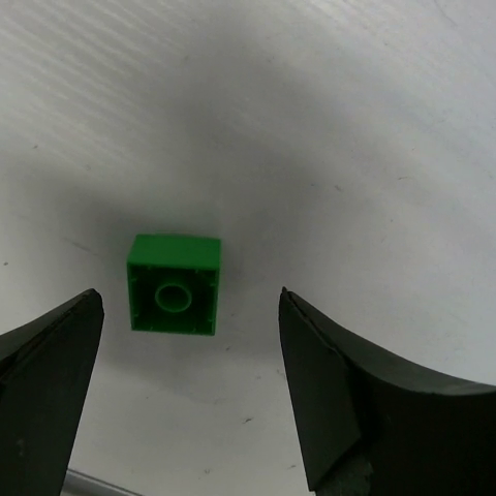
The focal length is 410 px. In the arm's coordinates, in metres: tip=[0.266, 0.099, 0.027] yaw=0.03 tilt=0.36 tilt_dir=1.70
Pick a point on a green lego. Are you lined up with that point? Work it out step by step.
Green lego: pixel (174, 284)
Going straight down, the gripper lands at: (189, 299)
Offset right in the picture ≈ -0.005 m
Offset up in the picture ≈ 0.009 m
Picture right, in the arm's axes = (cos(yaw), sin(yaw)) = (cos(0.03), sin(0.03)) = (1.000, 0.030)
Picture up, in the arm's axes = (-sin(yaw), cos(yaw)) = (-0.030, 1.000)
Move = offset right × picture right + offset up × picture up = -0.005 × (1.000, 0.030) + 0.009 × (-0.030, 1.000) = (-0.005, 0.009) m
New position = tip + move = (0.266, 0.099) + (-0.005, 0.009) = (0.261, 0.108) m
Length of the move = √((-0.005)² + 0.009²) = 0.010 m
Lined up (within 0.02 m)? 0.010 < 0.02, so yes
